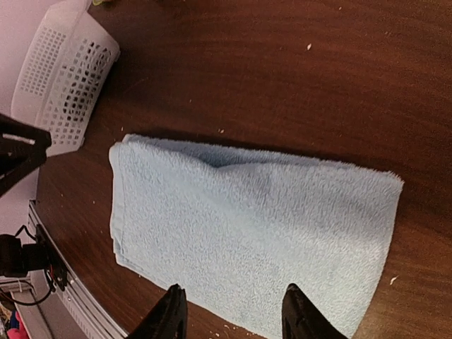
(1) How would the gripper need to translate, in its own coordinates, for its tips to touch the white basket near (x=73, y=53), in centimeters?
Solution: 21.3 cm to the left, 12.9 cm up and 22.7 cm forward in the gripper frame.
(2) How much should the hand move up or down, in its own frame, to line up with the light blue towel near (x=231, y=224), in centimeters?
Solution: The up/down move of the end effector in its own frame that lines it up with the light blue towel near (x=231, y=224) is 4.1 cm down.
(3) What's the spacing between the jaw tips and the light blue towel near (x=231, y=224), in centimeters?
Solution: 11.5 cm from the fingertips.
